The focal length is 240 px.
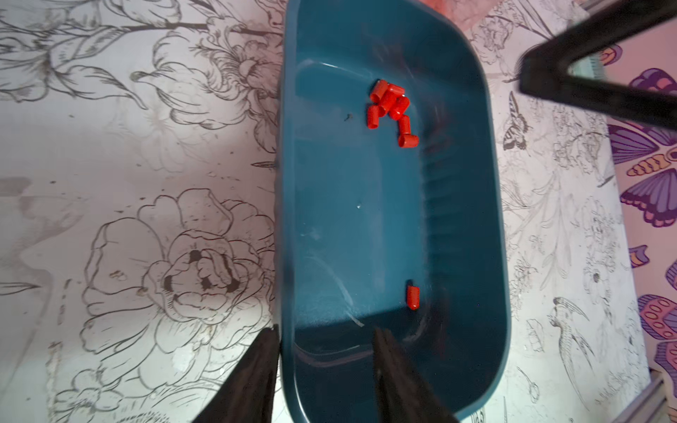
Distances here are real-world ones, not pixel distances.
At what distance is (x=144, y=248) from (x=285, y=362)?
100 millimetres

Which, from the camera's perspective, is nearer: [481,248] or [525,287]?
[481,248]

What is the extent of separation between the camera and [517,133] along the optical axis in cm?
32.3

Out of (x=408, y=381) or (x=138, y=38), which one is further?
(x=138, y=38)

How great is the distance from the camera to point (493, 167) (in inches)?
6.98

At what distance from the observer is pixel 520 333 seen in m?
0.276

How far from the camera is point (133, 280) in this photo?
0.129 metres

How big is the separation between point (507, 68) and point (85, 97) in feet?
1.482

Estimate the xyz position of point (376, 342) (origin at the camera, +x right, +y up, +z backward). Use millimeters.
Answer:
(19, -48, -90)

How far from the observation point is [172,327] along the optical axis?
13.4 cm

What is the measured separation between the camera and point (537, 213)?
12.73 inches

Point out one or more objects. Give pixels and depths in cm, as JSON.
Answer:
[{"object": "single sleeve", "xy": [413, 297], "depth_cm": 20.0}]

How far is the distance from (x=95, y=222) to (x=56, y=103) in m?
0.061

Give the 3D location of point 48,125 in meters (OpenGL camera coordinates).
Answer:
(-0.141, 0.040, -0.120)

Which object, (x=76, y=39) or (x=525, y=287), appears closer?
(x=76, y=39)

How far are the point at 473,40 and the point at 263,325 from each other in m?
0.384

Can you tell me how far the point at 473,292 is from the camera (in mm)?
182

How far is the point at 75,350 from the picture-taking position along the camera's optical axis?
0.381ft
